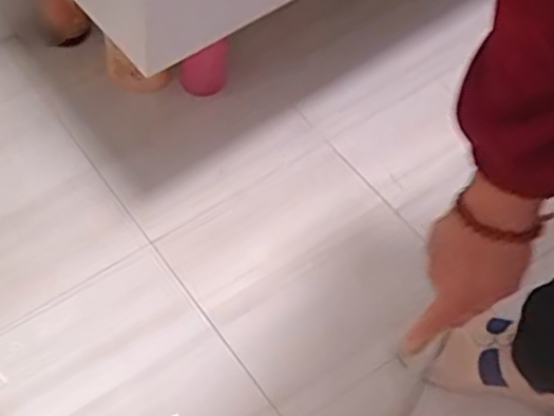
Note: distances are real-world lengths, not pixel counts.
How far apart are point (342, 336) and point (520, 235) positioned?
35.0 cm

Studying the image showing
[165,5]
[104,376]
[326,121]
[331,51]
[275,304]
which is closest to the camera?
[165,5]

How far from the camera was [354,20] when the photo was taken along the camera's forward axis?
114.8 centimetres

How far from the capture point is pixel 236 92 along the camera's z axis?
1.085m

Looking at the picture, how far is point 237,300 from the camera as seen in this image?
86.8cm

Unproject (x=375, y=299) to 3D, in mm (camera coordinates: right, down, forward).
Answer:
(120, 116, 878)

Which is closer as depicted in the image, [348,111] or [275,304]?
[275,304]

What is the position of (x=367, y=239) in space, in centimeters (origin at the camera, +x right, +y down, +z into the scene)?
(11.6, 4.3, 93.0)

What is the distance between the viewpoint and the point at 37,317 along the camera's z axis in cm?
82.6

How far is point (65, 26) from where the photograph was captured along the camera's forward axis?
3.471ft

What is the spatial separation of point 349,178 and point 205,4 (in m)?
0.418

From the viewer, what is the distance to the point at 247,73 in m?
1.078

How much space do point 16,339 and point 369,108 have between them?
608 millimetres

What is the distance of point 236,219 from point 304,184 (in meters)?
0.106

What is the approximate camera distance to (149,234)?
91.0 centimetres

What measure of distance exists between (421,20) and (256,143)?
1.264ft

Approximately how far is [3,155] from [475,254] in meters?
0.705

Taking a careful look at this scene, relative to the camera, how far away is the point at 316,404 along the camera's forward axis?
0.806 m

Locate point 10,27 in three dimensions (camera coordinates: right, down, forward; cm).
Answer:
(-39.5, -26.8, 98.5)

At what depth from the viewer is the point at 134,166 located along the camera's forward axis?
1.000 metres

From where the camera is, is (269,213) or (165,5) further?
(269,213)

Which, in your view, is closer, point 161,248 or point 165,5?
point 165,5

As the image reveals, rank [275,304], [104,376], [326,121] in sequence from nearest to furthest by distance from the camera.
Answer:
[104,376]
[275,304]
[326,121]
